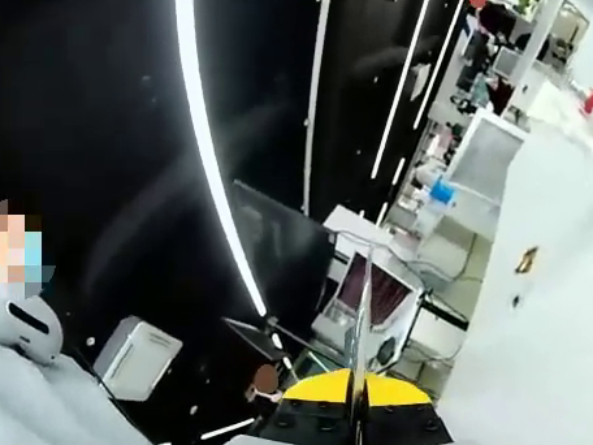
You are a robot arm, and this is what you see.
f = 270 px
Input: What distance separates the curved light strip @ (207, 142) from the camera?
Output: approximately 1.97 m
Input: What distance separates point (427, 372) from the camera?
Output: approximately 2.17 m
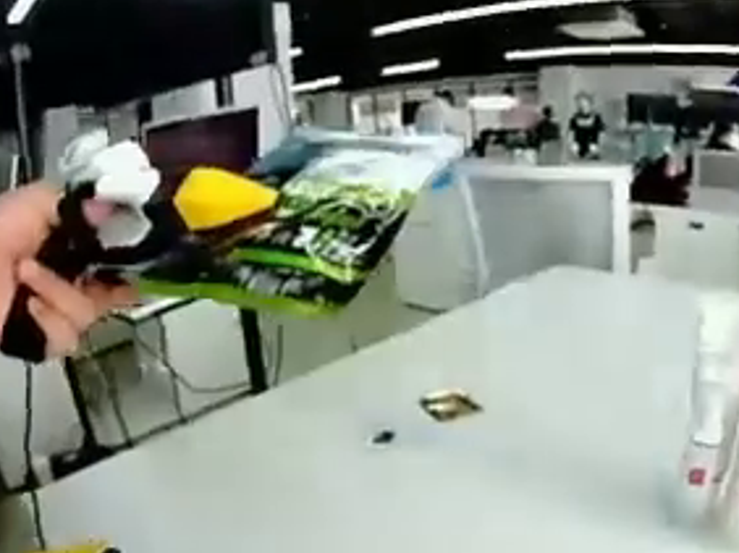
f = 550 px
Input: What distance separates the flat green printed packet @ (321, 221) from the camera?
Output: approximately 0.24 m
Input: What distance separates point (72, 344) from the camera?
Output: approximately 0.28 m
